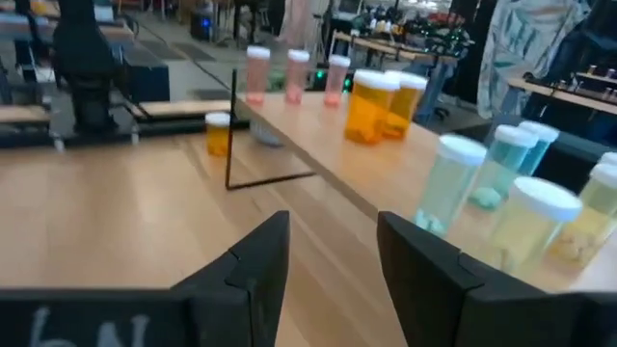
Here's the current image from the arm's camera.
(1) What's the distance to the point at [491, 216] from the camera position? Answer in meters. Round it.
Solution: Depth: 0.24 meters.
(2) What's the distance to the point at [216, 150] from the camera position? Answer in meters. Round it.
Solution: Depth: 0.56 meters.
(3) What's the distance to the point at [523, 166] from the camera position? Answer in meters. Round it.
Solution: Depth: 0.26 meters.
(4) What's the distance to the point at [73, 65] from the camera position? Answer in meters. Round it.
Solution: Depth: 0.46 meters.
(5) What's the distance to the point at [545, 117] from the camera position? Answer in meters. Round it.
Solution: Depth: 2.97 meters.
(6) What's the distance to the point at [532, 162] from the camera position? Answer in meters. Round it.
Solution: Depth: 0.25 meters.
